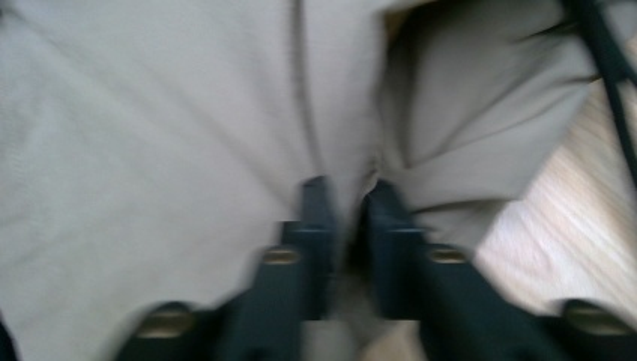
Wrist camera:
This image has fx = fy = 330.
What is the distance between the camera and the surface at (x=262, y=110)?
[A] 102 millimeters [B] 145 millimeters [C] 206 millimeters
[B]
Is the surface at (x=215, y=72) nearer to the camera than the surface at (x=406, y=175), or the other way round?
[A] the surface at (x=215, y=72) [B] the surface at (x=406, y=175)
[B]
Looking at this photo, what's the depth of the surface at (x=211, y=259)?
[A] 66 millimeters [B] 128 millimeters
[B]
